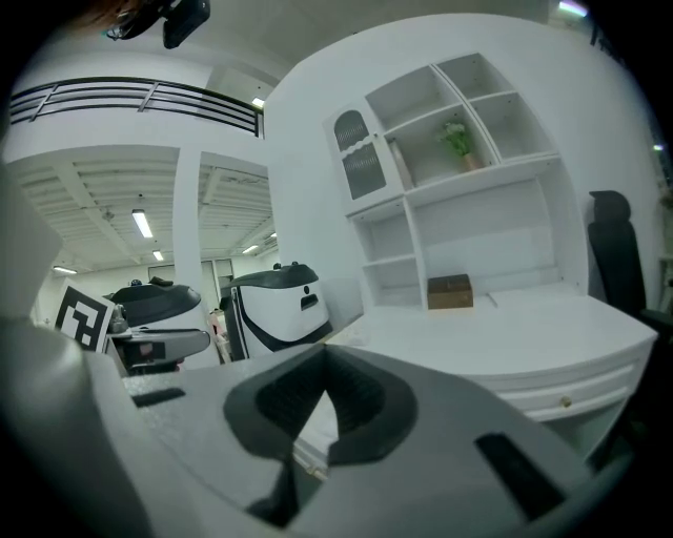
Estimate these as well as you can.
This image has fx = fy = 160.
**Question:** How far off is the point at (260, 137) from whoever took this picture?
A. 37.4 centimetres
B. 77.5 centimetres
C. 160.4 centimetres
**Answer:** C

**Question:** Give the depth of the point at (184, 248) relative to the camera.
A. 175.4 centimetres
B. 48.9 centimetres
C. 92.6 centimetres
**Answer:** C

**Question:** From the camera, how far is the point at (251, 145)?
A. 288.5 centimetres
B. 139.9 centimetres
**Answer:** B

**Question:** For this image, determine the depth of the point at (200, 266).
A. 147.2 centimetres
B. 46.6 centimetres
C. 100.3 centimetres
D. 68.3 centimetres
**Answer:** C

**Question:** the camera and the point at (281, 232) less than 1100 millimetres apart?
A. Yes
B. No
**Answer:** B

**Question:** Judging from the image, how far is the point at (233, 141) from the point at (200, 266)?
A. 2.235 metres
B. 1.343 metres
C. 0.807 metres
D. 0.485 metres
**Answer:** B

